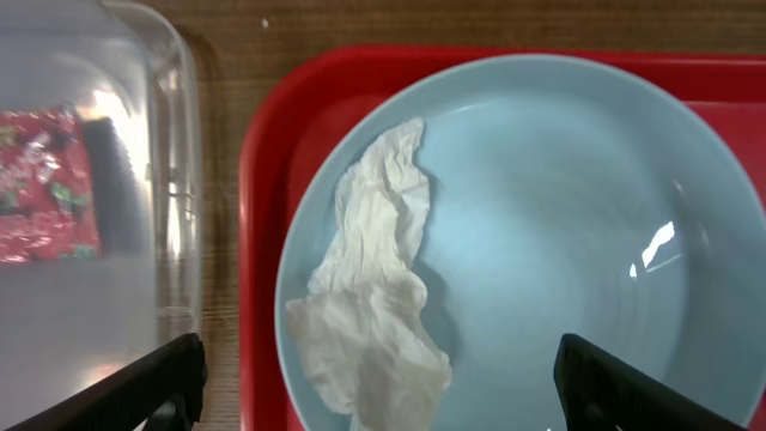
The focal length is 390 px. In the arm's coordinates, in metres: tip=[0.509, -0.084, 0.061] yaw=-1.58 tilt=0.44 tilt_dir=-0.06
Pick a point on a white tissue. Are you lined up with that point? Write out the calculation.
White tissue: pixel (374, 298)
Where the gripper would land: (377, 303)
Error right in the image: about -0.001 m
Error up in the image: about 0.002 m
Image right, in the arm's axes = (cos(yaw), sin(yaw)) = (cos(-1.58), sin(-1.58)) = (-0.009, -1.000)
Image up, in the arm's axes = (-sin(yaw), cos(yaw)) = (1.000, -0.009)
Move = error right * image right + error up * image up = -0.001 * (-0.009, -1.000) + 0.002 * (1.000, -0.009) = (0.002, 0.001) m
Goal = tip + move = (0.509, -0.084) + (0.002, 0.001) = (0.511, -0.083) m
Distance to move = sqrt(0.002^2 + 0.001^2) = 0.002 m
Lined up (within 0.02 m)? 0.002 < 0.02, so yes
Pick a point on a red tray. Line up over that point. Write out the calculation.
Red tray: pixel (271, 180)
Where the gripper would land: (377, 303)
Error right in the image: about -0.041 m
Error up in the image: about 0.047 m
Image right, in the arm's axes = (cos(yaw), sin(yaw)) = (cos(-1.58), sin(-1.58)) = (-0.009, -1.000)
Image up, in the arm's axes = (-sin(yaw), cos(yaw)) = (1.000, -0.009)
Move = error right * image right + error up * image up = -0.041 * (-0.009, -1.000) + 0.047 * (1.000, -0.009) = (0.047, 0.041) m
Goal = tip + move = (0.509, -0.084) + (0.047, 0.041) = (0.556, -0.043) m
Distance to move = sqrt(0.047^2 + 0.041^2) = 0.062 m
Lined up before the move (within 0.02 m)? 0.062 >= 0.02, so no
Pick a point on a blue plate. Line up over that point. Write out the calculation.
Blue plate: pixel (563, 205)
Where the gripper would land: (377, 303)
Error right in the image: about 0.079 m
Error up in the image: about 0.039 m
Image right, in the arm's axes = (cos(yaw), sin(yaw)) = (cos(-1.58), sin(-1.58)) = (-0.009, -1.000)
Image up, in the arm's axes = (-sin(yaw), cos(yaw)) = (1.000, -0.009)
Move = error right * image right + error up * image up = 0.079 * (-0.009, -1.000) + 0.039 * (1.000, -0.009) = (0.038, -0.079) m
Goal = tip + move = (0.509, -0.084) + (0.038, -0.079) = (0.547, -0.163) m
Distance to move = sqrt(0.038^2 + (-0.079)^2) = 0.088 m
Lined up before the move (within 0.02 m)? 0.088 >= 0.02, so no
